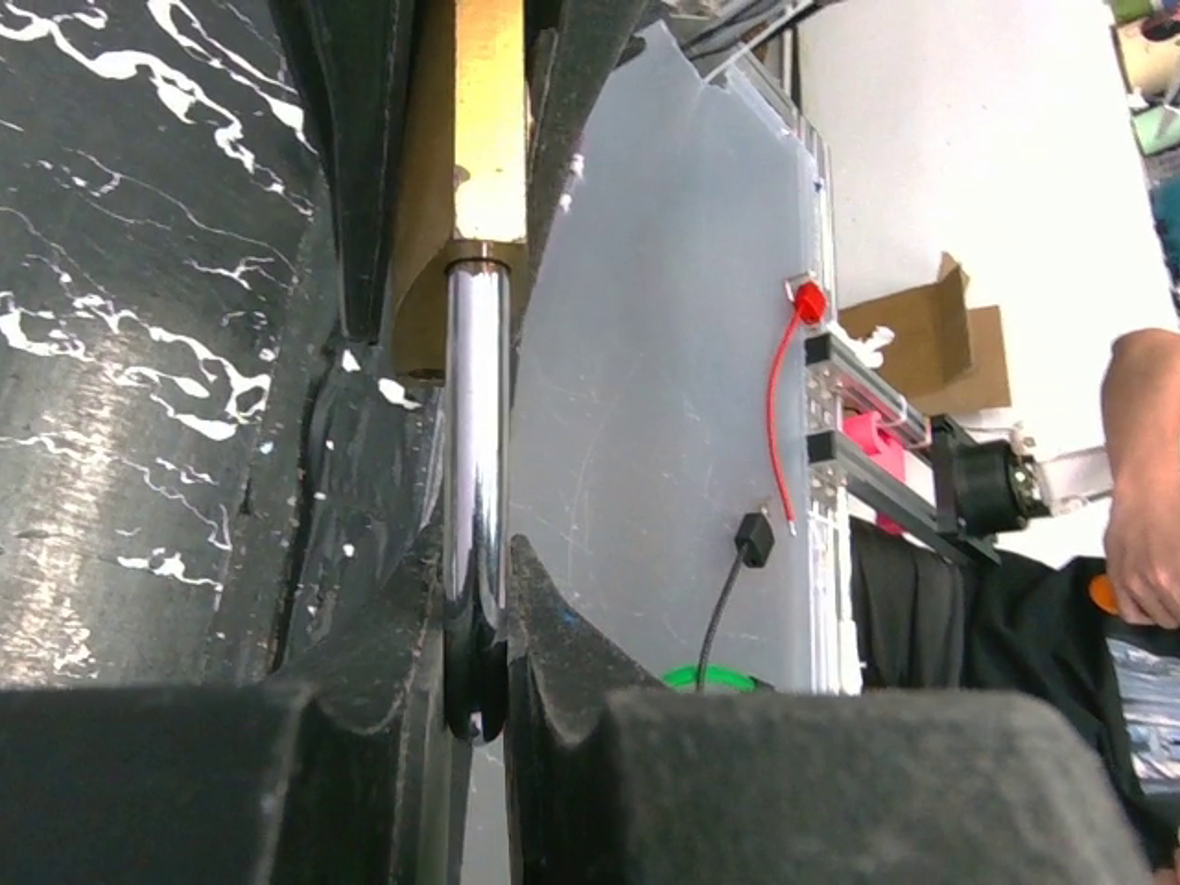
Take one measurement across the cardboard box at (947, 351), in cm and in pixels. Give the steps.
True size ≈ 38.4 cm
Endpoints: (900, 292), (993, 409)
Apparent size = sqrt((993 - 900)^2 + (409 - 292)^2) = 149 px
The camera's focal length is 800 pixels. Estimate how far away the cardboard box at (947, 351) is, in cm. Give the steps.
Depth = focal length * true size / apparent size = 800 * 38.4 / 149 = 206.2 cm
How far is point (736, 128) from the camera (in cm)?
79.8
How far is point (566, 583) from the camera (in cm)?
49.5
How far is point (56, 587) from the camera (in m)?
0.298
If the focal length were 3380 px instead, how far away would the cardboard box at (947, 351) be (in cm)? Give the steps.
Depth = focal length * true size / apparent size = 3380 * 38.4 / 149 = 871.1 cm
